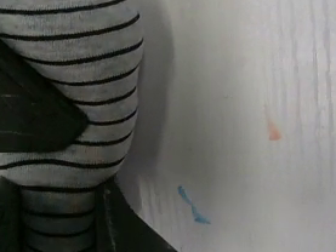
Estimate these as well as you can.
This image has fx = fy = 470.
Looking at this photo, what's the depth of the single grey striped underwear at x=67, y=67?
Estimated at 11.3 cm.

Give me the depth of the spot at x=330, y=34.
I'd estimate 13.9 cm.

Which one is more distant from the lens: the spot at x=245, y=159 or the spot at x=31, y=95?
Probably the spot at x=245, y=159.

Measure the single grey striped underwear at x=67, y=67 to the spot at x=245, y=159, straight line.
I get 6.8 cm.

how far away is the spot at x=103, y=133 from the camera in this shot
Roughly 12.3 cm from the viewpoint.

